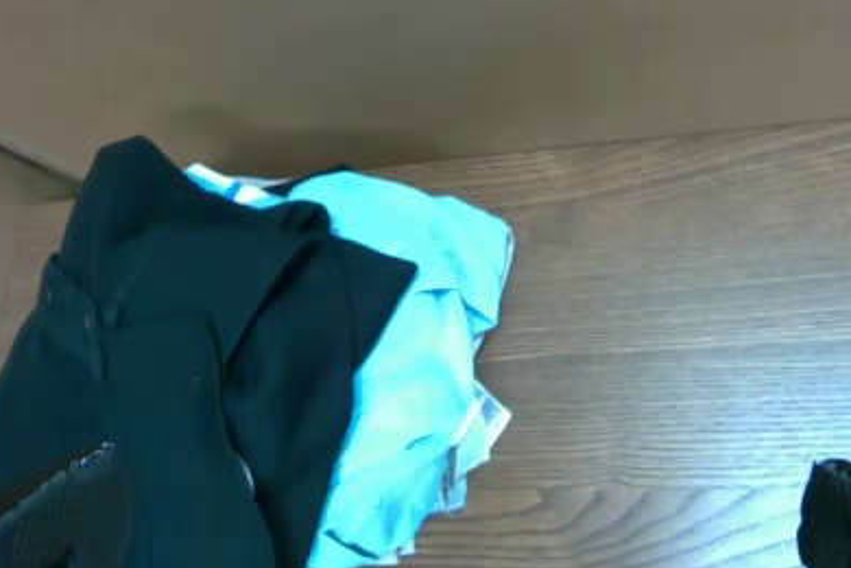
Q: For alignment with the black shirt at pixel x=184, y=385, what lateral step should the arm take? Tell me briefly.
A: 12.4cm left or so.
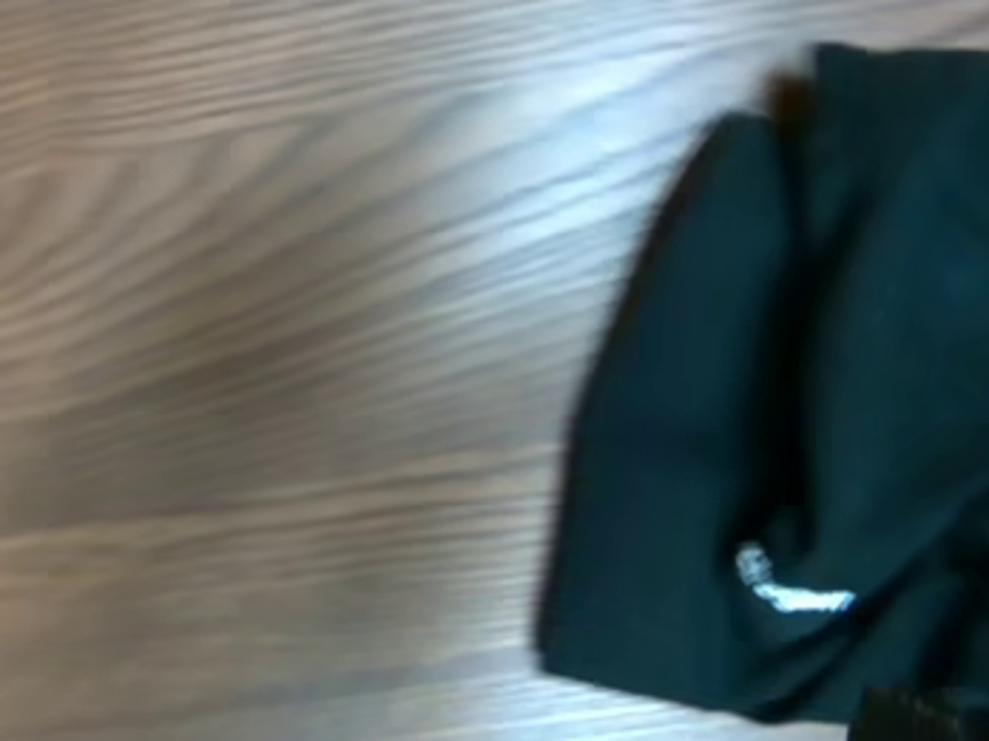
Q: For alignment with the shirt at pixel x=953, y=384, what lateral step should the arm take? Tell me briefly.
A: 16.6cm right or so.
